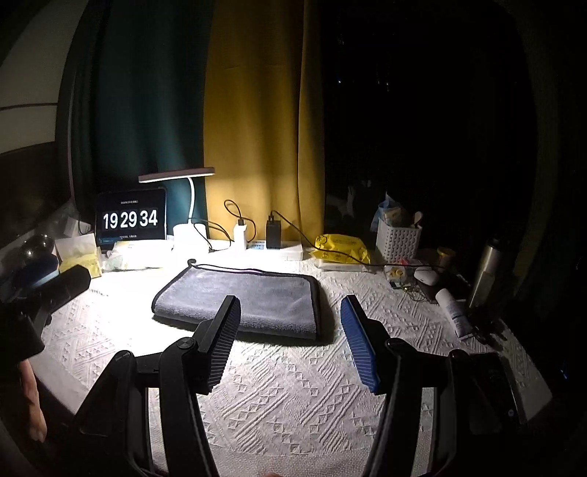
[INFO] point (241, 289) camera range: 0.44 meters.
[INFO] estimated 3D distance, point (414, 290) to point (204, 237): 0.55 meters.
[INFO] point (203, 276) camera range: 0.47 meters.
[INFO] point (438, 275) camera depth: 0.46 meters.
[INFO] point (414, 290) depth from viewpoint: 0.45 meters.
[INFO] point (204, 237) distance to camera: 0.59 meters.
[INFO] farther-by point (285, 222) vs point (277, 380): 0.36 meters.
